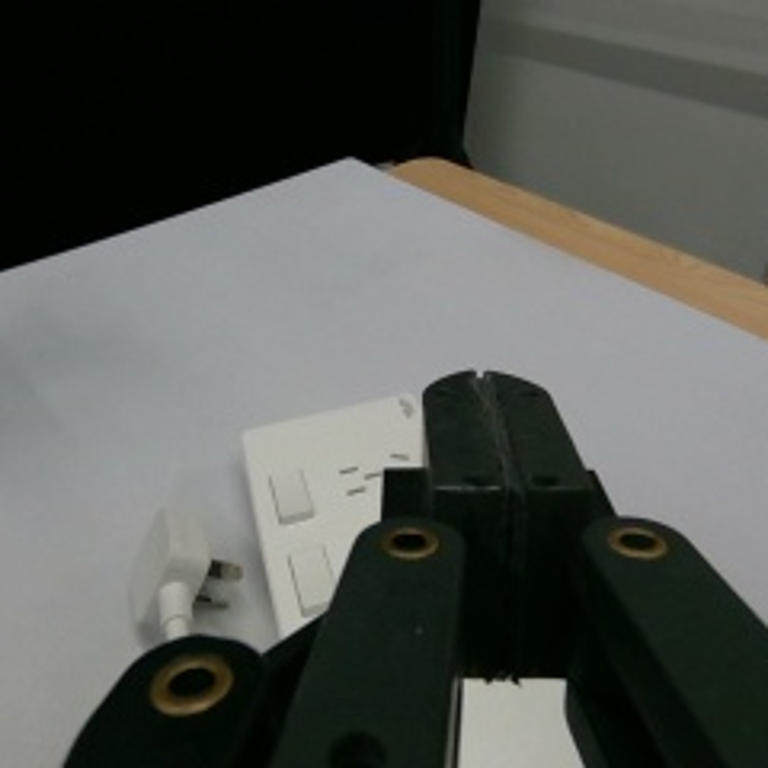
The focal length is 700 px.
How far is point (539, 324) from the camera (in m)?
0.428
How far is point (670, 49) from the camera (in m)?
1.412
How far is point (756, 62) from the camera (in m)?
1.309
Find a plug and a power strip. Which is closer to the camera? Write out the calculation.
Plug: at (177, 568), depth ≈ 24.8 cm
Power strip: at (318, 456), depth ≈ 30.7 cm
Depths: 24.8 < 30.7
Answer: plug
